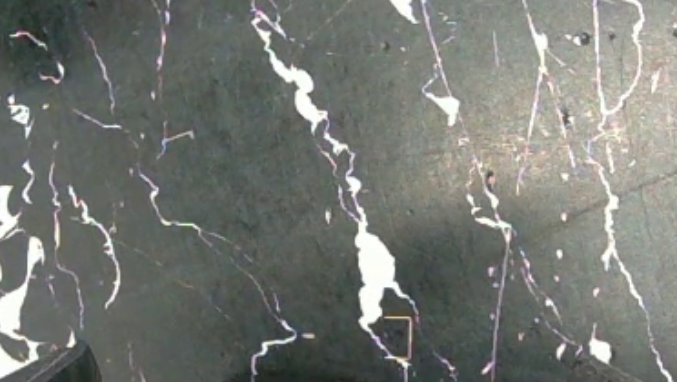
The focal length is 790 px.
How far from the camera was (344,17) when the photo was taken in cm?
23.7

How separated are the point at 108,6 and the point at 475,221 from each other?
5.16 inches

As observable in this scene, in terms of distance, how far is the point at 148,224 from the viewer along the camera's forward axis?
0.809 feet

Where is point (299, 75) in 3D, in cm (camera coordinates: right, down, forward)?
(-1.2, -3.4, 23.9)

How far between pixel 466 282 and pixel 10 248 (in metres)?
0.15

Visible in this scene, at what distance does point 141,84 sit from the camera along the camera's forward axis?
0.25 metres

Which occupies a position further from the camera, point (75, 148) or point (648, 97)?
point (75, 148)

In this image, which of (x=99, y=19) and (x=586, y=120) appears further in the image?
(x=99, y=19)

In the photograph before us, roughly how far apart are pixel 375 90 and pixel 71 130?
0.320 ft

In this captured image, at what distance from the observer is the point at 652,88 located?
0.723ft

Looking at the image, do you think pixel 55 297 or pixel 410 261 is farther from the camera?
pixel 55 297

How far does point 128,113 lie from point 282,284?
0.07 metres

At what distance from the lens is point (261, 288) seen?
23.9cm

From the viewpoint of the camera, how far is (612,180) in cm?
22.2

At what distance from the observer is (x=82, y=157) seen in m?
0.25

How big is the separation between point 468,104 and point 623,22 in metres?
0.05

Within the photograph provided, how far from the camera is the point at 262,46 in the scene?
241mm

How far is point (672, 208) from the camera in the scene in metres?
0.22

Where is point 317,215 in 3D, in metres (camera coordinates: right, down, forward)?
(-0.006, 0.008, 0.237)

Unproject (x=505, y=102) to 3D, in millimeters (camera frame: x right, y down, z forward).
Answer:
(47, -25, 228)

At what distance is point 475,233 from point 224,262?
0.251ft
